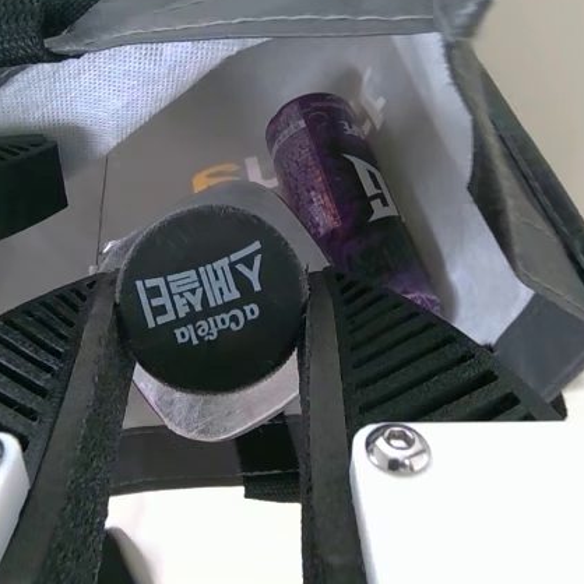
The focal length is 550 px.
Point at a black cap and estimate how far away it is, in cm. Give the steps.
Position in the image: (213, 282)
Edges: (118, 298), (305, 298)
Size in the image = 305 - 118 = 187 px
Real size ~ 3.7 cm
Distance from the camera = focal length * real size / size in the image = 550 * 3.7 / 187 = 10.9 cm
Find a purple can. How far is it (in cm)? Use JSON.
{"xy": [336, 192], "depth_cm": 26.9}
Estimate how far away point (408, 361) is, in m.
0.088
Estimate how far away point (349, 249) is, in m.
0.249
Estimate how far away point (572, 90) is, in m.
0.295
